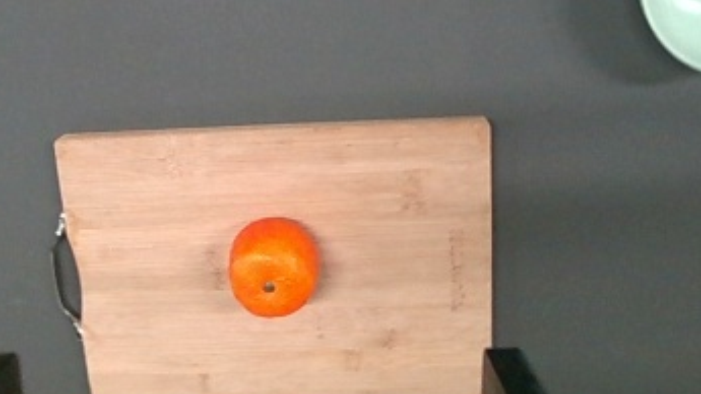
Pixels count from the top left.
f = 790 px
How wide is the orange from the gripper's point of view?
6.8 cm
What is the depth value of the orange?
55.7 cm
